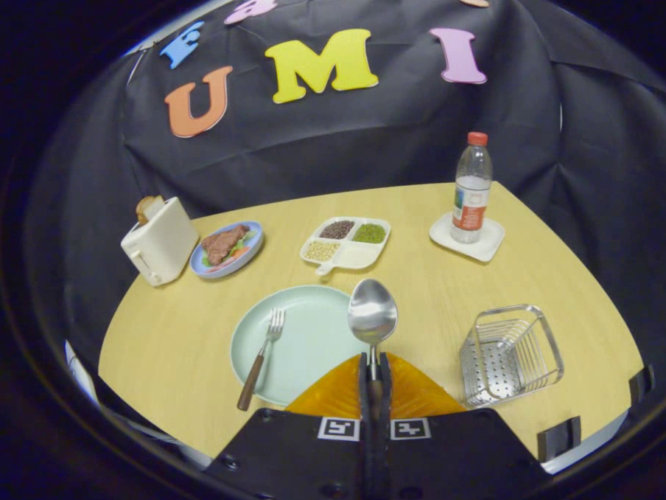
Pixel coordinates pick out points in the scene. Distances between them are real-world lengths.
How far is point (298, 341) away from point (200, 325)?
209 millimetres

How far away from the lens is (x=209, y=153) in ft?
2.400

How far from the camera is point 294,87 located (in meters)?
0.608

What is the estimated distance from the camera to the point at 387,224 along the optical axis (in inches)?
19.55

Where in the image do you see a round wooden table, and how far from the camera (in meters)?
(421, 289), 0.346 meters

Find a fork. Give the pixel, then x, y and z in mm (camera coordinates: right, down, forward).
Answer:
(261, 356), at (-101, 157, 273)

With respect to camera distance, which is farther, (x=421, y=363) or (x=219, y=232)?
(x=219, y=232)

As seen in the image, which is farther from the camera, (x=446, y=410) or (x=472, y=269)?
(x=472, y=269)

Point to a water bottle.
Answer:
(471,190)

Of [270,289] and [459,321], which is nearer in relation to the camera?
[459,321]

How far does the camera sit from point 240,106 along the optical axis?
63.5cm

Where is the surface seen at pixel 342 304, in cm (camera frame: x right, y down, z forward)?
(1.2, 9.0, 34.0)

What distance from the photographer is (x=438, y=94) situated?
572 millimetres

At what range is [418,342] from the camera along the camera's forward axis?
10.61 inches

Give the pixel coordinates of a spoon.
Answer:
[372,316]

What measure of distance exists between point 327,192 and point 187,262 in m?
0.556

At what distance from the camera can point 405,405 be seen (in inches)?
2.91

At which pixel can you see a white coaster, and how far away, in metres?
(485,244), 0.386 metres

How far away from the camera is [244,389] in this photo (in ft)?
0.698

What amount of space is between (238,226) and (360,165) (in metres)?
0.477

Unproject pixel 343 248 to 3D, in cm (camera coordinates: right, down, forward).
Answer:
(2.0, -0.4, 46.0)

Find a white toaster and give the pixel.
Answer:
(159, 240)

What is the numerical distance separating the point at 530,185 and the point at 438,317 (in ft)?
2.821
